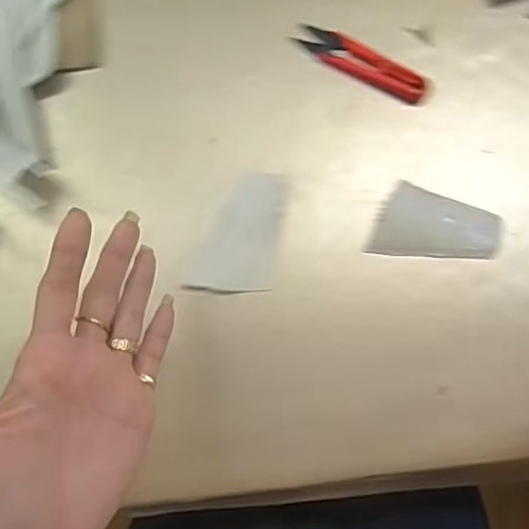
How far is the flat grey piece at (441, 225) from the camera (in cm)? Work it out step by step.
Opposite edges: (377, 214), (494, 257)
Physical size ≈ 8.7 cm
Size in the image = √((494 - 377)² + (257 - 214)²) = 125 px
Focal length ≈ 570 px
Depth = focal length · physical size / size in the image = 570 · 8.7 / 125 = 39.7 cm
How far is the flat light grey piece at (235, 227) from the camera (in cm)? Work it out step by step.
Opposite edges: (248, 173), (225, 294)
Physical size ≈ 8.3 cm
Size in the image = √((248 - 225)² + (294 - 173)²) = 123 px
Depth = focal length · physical size / size in the image = 570 · 8.3 / 123 = 38.5 cm
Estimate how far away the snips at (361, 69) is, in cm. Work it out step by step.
Opposite edges: (301, 28), (428, 92)
Physical size ≈ 10.3 cm
Size in the image = √((428 - 301)² + (92 - 28)²) = 142 px
Depth = focal length · physical size / size in the image = 570 · 10.3 / 142 = 41.3 cm
